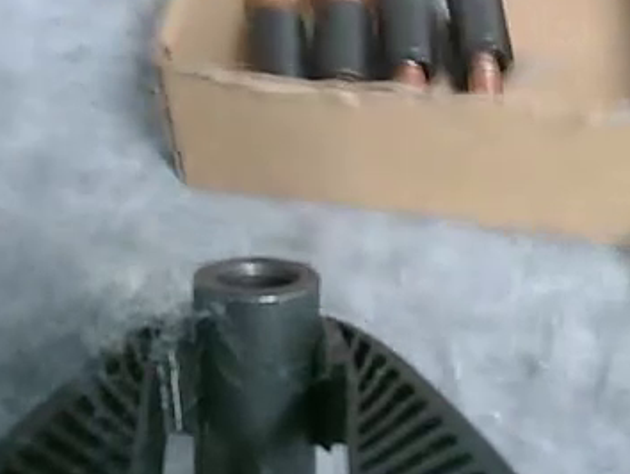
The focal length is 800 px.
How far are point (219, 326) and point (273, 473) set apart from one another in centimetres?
2.3

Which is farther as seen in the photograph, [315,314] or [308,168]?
[308,168]

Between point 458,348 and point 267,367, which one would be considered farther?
point 458,348

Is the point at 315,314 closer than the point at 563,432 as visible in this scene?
Yes

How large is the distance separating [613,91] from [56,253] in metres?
0.165

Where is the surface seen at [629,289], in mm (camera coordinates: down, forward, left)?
(13, 201, -77)

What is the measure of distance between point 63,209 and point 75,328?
37mm

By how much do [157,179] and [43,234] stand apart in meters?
0.033

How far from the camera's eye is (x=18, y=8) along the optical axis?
26.2 cm

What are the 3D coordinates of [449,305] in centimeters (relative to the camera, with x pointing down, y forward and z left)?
(1.7, 19.7, -3.3)

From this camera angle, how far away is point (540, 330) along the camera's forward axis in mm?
194

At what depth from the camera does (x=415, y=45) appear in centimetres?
22.5

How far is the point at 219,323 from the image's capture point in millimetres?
109

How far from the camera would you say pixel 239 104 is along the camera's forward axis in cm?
17.9

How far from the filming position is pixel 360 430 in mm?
101

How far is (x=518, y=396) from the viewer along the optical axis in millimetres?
185

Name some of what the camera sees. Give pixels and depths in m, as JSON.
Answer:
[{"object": "box", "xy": [476, 171], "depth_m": 0.186}, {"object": "black sleeve", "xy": [248, 421], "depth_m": 0.112}]

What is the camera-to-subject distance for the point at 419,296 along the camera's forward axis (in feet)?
0.652
